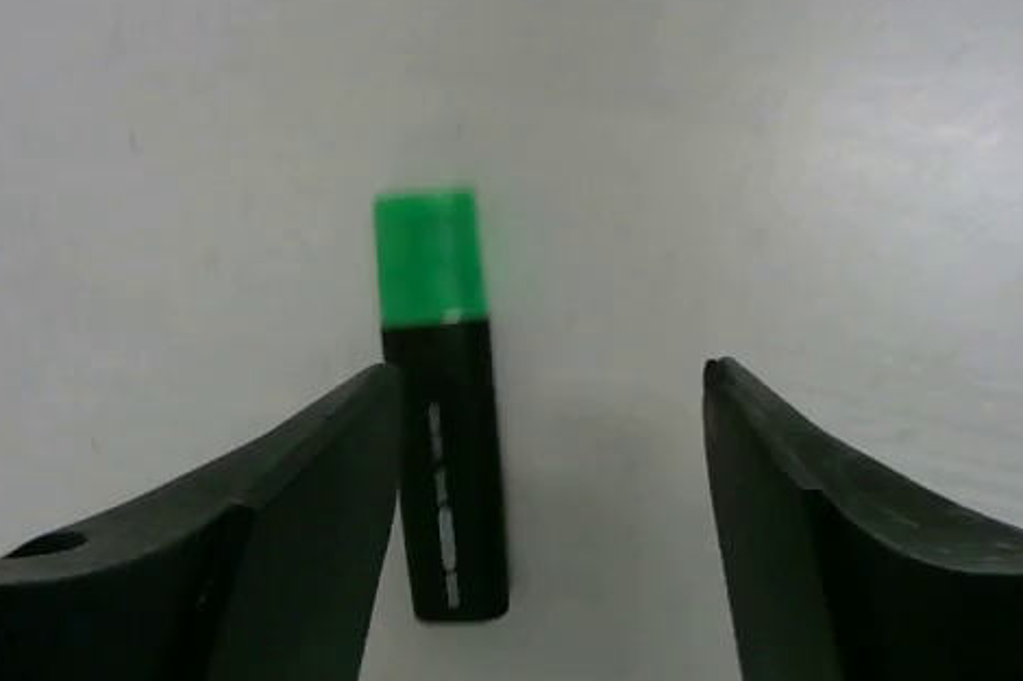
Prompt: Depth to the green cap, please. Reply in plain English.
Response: The estimated depth of the green cap from the camera is 8.5 inches.

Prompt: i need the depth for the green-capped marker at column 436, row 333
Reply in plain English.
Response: The range from the camera to the green-capped marker at column 436, row 333 is 8.3 inches.

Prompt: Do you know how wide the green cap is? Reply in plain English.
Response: The breadth of the green cap is about 1.0 inches.

